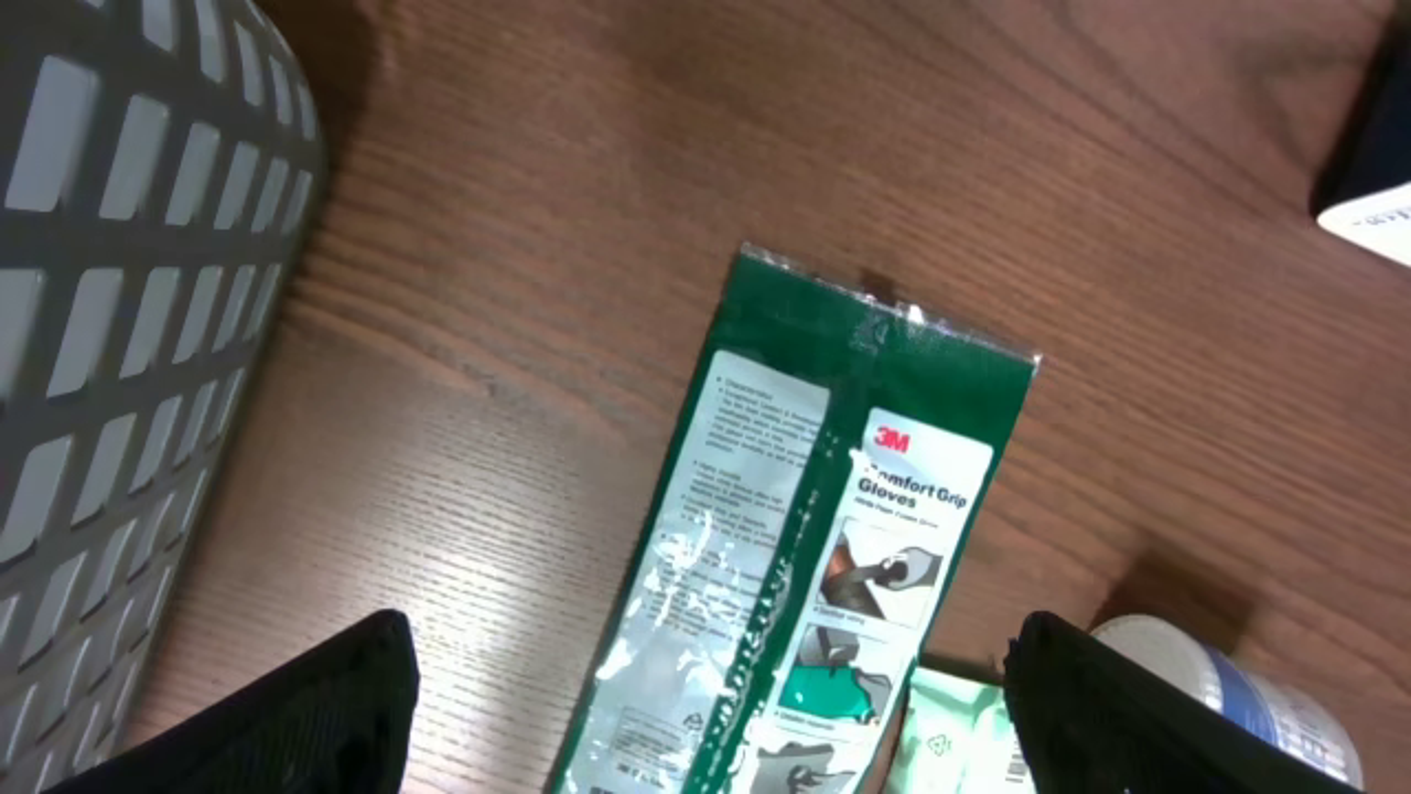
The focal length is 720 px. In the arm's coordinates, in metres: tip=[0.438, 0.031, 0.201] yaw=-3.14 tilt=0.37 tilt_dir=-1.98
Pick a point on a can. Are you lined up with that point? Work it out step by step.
Can: pixel (1266, 706)
Spot straight below the gripper: (631, 419)
Gap right in the image ≈ 0.252 m
Gap up in the image ≈ -0.109 m
Image right, in the arm's axes = (cos(yaw), sin(yaw)) = (cos(-3.14), sin(-3.14)) = (-1.000, -0.002)
Image up, in the arm's axes = (-sin(yaw), cos(yaw)) = (0.002, -1.000)
Move = gap right * image right + gap up * image up = 0.252 * (-1.000, -0.002) + (-0.109) * (0.002, -1.000) = (-0.252, 0.108) m
Target = tip + move = (0.438, 0.031) + (-0.252, 0.108) = (0.186, 0.139) m
Length of the move = sqrt((-0.252)^2 + 0.108^2) = 0.274 m
Lined up (within 0.02 m)? 0.274 >= 0.02, so no
